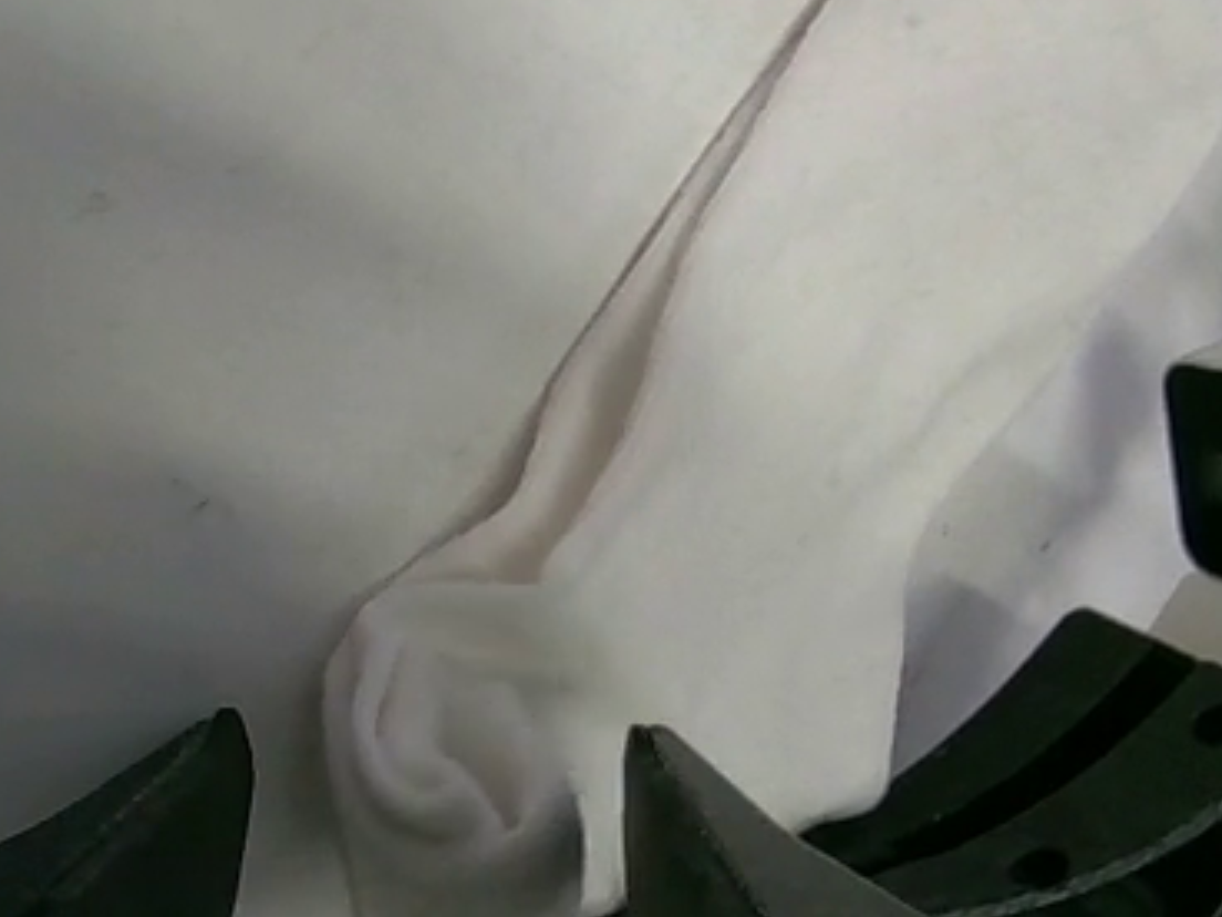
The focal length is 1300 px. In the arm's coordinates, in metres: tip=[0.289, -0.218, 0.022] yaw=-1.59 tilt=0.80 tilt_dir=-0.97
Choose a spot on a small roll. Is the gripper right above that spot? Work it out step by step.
Small roll: at (453, 752)
Spot straight below the gripper: (407, 738)
Error right in the image ≈ 0.005 m
Error up in the image ≈ -0.004 m
Image right, in the arm's axes = (cos(yaw), sin(yaw)) = (cos(-1.59), sin(-1.59)) = (-0.019, -1.000)
Image up, in the arm's axes = (-sin(yaw), cos(yaw)) = (1.000, -0.019)
Move = error right · image right + error up · image up = 0.005 · (-0.019, -1.000) + (-0.004) · (1.000, -0.019) = (-0.004, -0.005) m
New position = tip + move = (0.289, -0.218) + (-0.004, -0.005) = (0.285, -0.223) m
Length of the move = √((-0.004)² + (-0.005)²) = 0.006 m
Lined up (within 0.02 m)? 0.006 < 0.02, so yes
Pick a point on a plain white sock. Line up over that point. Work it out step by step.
Plain white sock: at (911, 353)
Spot straight below the gripper: (407, 738)
Error right in the image ≈ 0.102 m
Error up in the image ≈ 0.027 m
Image right, in the arm's axes = (cos(yaw), sin(yaw)) = (cos(-1.59), sin(-1.59)) = (-0.019, -1.000)
Image up, in the arm's axes = (-sin(yaw), cos(yaw)) = (1.000, -0.019)
Move = error right · image right + error up · image up = 0.102 · (-0.019, -1.000) + 0.027 · (1.000, -0.019) = (0.025, -0.103) m
New position = tip + move = (0.289, -0.218) + (0.025, -0.103) = (0.314, -0.321) m
Length of the move = √(0.025² + (-0.103)²) = 0.106 m
Lined up already (within 0.02 m)? 0.106 ≥ 0.02, so no
